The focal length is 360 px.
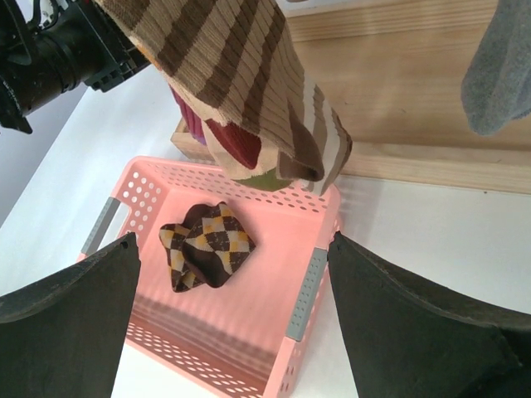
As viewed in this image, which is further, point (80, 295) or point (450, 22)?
point (450, 22)

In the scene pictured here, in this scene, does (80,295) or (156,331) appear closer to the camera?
(80,295)

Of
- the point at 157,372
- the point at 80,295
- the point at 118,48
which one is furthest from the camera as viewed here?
the point at 157,372

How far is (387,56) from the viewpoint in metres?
0.480

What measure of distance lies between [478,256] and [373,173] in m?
0.134

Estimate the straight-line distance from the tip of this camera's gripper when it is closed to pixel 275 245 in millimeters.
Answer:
278

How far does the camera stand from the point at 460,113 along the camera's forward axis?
1.337ft

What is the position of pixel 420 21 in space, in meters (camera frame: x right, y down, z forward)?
(0.201, -0.232, 0.479)

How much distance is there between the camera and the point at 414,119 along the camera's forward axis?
426mm

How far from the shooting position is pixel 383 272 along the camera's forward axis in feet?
0.336

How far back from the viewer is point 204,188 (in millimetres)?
477

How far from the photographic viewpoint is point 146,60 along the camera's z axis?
0.404 m

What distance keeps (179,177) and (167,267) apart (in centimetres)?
12.1

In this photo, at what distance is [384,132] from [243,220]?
20.1cm

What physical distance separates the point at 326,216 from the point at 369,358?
226mm

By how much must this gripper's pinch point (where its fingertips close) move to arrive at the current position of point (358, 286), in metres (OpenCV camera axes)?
(0.042, 0.010, -0.034)

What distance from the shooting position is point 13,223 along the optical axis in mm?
661

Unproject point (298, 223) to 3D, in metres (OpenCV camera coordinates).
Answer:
(0.038, 0.029, 0.426)

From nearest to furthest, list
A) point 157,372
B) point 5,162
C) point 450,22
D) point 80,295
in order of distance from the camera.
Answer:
point 80,295
point 157,372
point 450,22
point 5,162

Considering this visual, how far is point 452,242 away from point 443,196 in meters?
0.051

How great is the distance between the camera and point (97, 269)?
0.099 m

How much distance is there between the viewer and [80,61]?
1.113ft

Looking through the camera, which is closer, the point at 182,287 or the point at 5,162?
the point at 182,287

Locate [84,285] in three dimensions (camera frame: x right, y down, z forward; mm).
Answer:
(-47, 23, 90)

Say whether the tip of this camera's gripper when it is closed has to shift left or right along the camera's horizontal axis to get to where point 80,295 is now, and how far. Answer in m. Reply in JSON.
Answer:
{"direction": "left", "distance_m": 0.034}

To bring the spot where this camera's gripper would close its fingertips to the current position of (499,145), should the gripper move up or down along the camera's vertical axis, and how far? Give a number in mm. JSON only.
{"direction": "up", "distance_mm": 72}

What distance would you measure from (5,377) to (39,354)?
1.0 cm
